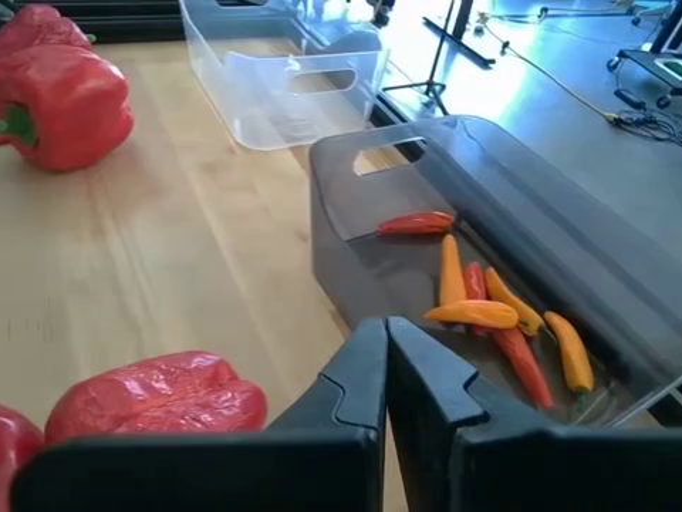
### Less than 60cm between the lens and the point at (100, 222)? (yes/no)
yes

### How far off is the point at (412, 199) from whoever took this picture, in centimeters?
34cm

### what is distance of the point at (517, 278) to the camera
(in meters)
0.31m

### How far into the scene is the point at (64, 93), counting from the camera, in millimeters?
300mm

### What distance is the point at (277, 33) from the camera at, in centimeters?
54cm

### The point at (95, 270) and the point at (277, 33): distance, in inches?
15in

